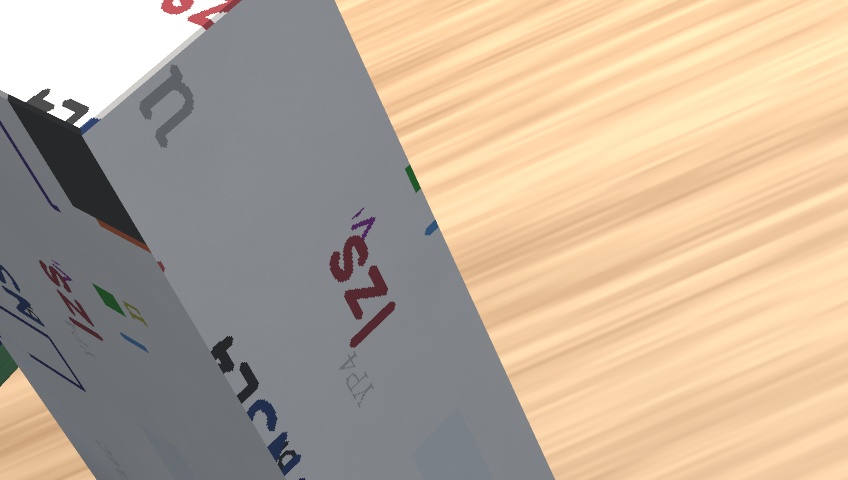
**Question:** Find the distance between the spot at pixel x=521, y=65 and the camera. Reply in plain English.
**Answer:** The depth of the spot at pixel x=521, y=65 is 0.676 m.

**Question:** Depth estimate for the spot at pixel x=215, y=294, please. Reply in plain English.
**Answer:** Looking through the camera, the spot at pixel x=215, y=294 is about 0.396 m away.

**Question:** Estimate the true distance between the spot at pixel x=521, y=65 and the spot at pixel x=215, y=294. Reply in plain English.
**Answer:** The spot at pixel x=215, y=294 lies at a distance from the spot at pixel x=521, y=65 of about 0.299 m.

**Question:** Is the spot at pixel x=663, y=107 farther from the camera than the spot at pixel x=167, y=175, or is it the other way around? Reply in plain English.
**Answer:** Between the spot at pixel x=663, y=107 and the spot at pixel x=167, y=175, the more distant from the lens is the spot at pixel x=663, y=107.

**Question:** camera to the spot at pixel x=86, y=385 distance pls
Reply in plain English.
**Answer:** By my estimate, the spot at pixel x=86, y=385 is 0.502 m from the camera.

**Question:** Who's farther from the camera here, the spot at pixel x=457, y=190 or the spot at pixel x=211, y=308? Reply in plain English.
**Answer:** Of the two, the spot at pixel x=457, y=190 and the spot at pixel x=211, y=308, the farther is the spot at pixel x=457, y=190.

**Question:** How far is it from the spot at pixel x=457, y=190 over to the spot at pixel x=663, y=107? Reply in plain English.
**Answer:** Between the spot at pixel x=457, y=190 and the spot at pixel x=663, y=107, the distance is 0.071 m.

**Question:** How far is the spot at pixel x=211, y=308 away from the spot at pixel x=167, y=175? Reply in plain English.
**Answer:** The estimated distance from the spot at pixel x=167, y=175 to the spot at pixel x=211, y=308 is 0.032 m.

